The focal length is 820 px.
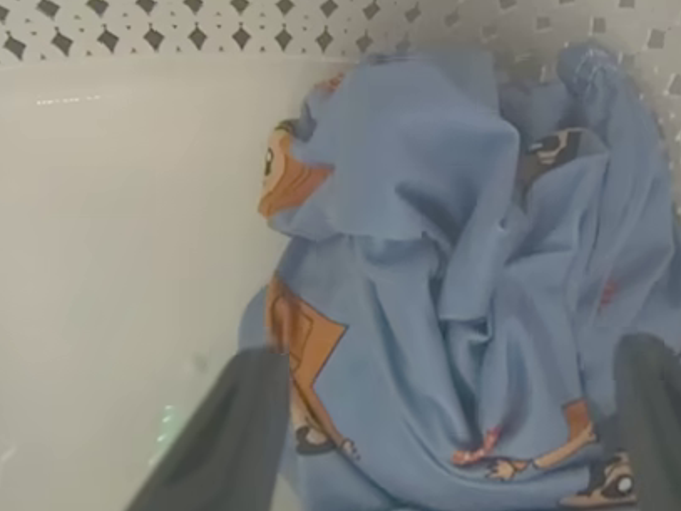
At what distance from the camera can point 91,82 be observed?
27.9 cm

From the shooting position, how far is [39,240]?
278 mm

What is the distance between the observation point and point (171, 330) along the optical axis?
0.278m

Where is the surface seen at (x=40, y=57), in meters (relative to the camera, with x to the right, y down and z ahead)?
(-0.092, -0.062, 0.276)

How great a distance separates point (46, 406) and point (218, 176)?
0.090 meters

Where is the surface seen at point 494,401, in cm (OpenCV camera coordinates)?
(3.1, 3.0, 16.5)

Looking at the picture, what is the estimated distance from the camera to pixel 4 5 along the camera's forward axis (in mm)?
261

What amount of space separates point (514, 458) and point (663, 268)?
5.9cm

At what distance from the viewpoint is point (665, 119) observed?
0.661ft

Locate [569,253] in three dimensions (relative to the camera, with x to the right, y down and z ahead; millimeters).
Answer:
(49, 0, 172)

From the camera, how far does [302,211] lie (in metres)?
0.191

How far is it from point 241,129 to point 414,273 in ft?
0.421

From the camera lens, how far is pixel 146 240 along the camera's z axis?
0.280 meters

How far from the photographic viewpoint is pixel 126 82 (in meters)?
0.280

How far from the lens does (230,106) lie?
0.282 meters
